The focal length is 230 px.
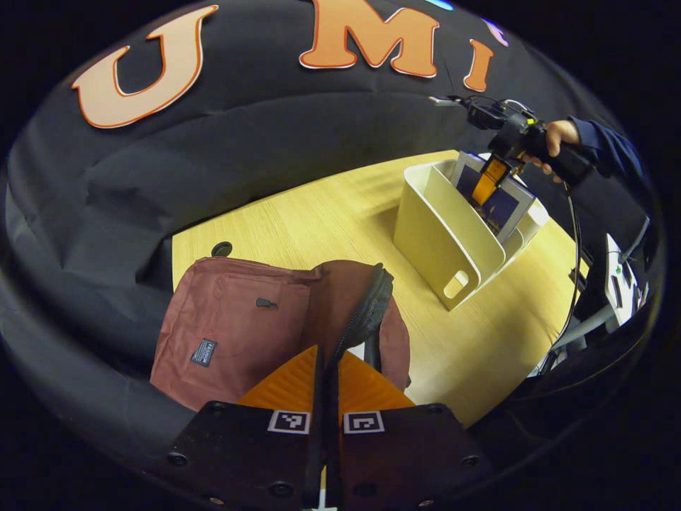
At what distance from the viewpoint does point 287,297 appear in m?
0.35

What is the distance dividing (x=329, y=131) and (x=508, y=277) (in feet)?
2.01

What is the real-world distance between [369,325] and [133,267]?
0.57m

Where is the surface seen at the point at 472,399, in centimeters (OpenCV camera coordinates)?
(26.8, 31.1, 29.8)

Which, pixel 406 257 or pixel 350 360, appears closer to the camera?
pixel 350 360

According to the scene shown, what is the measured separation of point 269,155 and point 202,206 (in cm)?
22.5

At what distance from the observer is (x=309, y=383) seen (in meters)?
0.09

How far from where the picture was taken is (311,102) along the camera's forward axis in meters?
0.38

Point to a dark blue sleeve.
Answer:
(609,150)

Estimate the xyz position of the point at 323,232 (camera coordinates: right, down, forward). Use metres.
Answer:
(-0.039, -0.063, 0.538)

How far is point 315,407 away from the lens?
0.242 feet

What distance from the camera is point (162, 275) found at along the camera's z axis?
1.494 feet

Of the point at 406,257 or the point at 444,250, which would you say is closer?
the point at 444,250

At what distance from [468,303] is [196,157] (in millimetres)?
680

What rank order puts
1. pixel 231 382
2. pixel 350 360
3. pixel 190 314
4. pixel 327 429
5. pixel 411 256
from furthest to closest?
pixel 411 256 > pixel 190 314 > pixel 231 382 > pixel 350 360 > pixel 327 429

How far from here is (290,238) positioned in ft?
1.73

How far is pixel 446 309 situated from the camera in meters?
0.42

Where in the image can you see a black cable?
(577, 243)

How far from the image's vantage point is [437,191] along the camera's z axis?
16.76 inches
